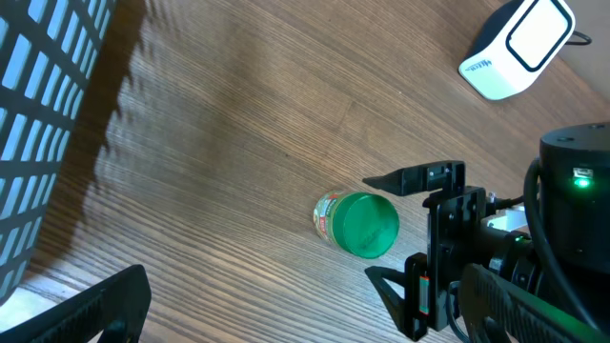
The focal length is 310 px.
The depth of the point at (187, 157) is 33.2cm.
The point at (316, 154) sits 38.1cm from the camera.
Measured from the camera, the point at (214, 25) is 34.2cm away.
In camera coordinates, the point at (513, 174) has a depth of 49.2cm.
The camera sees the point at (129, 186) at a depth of 31.3cm.
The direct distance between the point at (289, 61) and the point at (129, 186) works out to 22.5cm.
